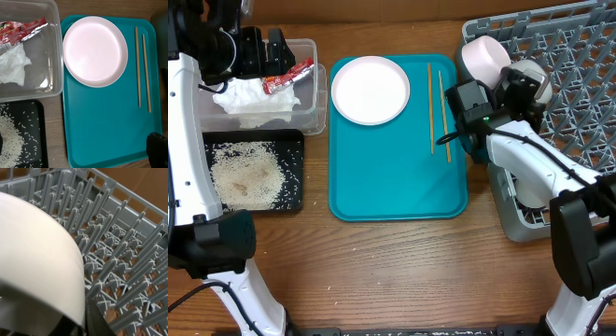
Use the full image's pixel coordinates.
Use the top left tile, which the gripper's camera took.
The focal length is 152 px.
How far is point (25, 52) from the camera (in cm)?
36.3
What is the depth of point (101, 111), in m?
0.425
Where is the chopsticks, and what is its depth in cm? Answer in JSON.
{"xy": [137, 65], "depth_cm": 45.9}
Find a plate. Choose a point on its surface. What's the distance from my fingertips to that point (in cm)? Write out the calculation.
Where the fingertips would meet: pixel (73, 138), depth ≈ 9.5 cm
Plate: pixel (95, 51), depth ≈ 41.9 cm
Forward = object depth - fingertip depth = 41.9 - 9.5 = 32.4 cm
Right of the fingertips ≈ 5.7 cm
Down from the fingertips ≈ -12.5 cm
Total distance = √(forward² + right² + down²) = √(32.4² + 5.7² + (-12.5)²) = 35.2 cm
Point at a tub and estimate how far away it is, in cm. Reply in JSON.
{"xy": [51, 55], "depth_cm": 38.2}
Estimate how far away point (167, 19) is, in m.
0.432
